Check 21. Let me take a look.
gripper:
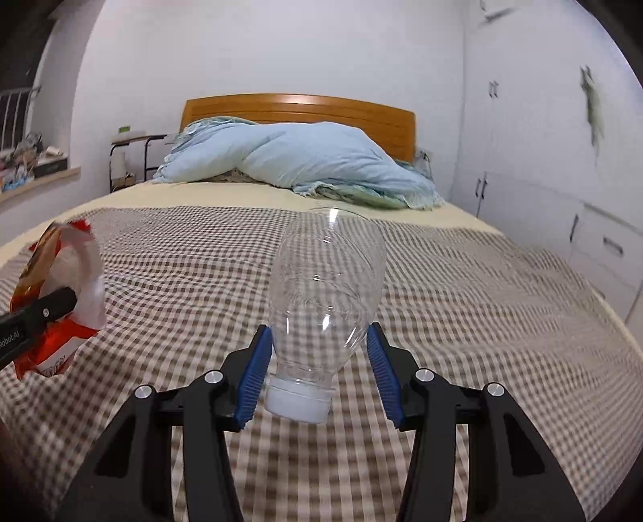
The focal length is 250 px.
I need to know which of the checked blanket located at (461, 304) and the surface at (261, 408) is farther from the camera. the checked blanket located at (461, 304)
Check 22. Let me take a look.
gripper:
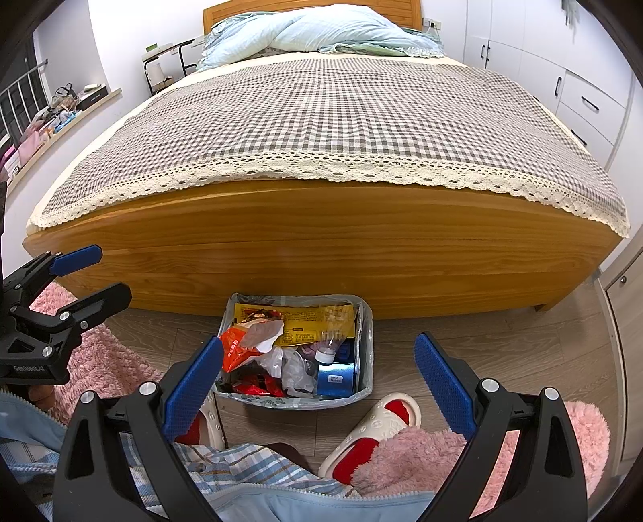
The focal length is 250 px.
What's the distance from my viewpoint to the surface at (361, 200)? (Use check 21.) 0.812m
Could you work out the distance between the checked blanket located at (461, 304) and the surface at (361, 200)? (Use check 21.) 0.587m
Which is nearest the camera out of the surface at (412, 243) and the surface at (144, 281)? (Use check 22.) the surface at (412, 243)
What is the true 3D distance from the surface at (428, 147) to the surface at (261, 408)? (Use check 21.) 1.938m
